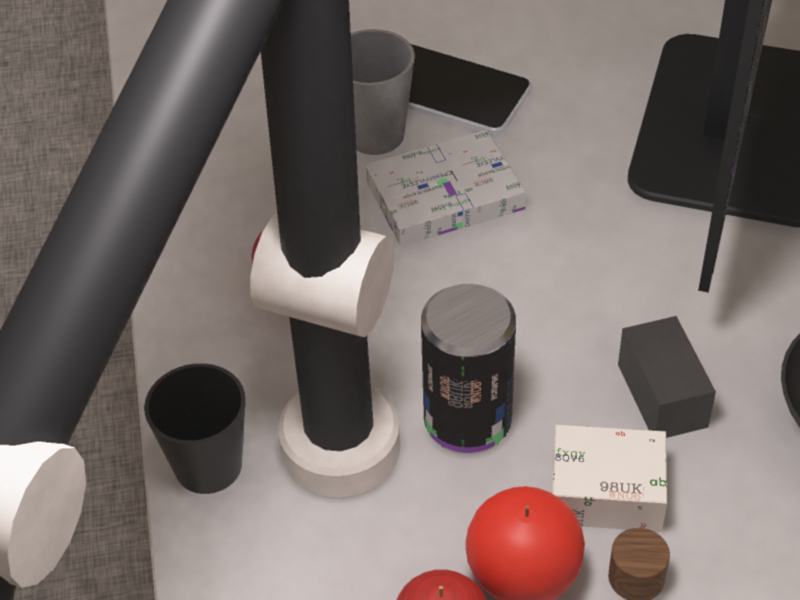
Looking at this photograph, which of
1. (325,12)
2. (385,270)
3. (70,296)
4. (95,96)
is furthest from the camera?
(95,96)

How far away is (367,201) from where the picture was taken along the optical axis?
130.0 cm

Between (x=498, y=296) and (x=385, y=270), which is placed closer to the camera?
(x=385, y=270)

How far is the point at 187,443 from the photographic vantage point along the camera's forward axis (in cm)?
104.3

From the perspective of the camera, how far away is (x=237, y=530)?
1.09 metres

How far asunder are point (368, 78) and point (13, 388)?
0.70 m

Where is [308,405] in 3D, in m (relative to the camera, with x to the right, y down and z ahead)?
(-0.063, 0.073, 1.057)

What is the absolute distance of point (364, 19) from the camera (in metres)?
1.46

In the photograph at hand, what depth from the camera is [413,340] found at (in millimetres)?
1197

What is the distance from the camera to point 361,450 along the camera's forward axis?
108.6cm

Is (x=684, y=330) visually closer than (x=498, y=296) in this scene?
No

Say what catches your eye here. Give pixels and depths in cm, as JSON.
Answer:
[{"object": "cup", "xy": [199, 416], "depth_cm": 111.9}, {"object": "phone", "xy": [465, 91], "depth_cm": 137.6}]

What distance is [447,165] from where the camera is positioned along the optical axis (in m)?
1.29

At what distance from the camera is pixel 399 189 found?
127.7 cm

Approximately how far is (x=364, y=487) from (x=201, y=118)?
43.6 cm

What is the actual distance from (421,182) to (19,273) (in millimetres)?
1010

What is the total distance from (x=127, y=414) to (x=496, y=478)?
94.9 centimetres

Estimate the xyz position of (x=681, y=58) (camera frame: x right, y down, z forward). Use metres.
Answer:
(0.258, -0.221, 1.395)
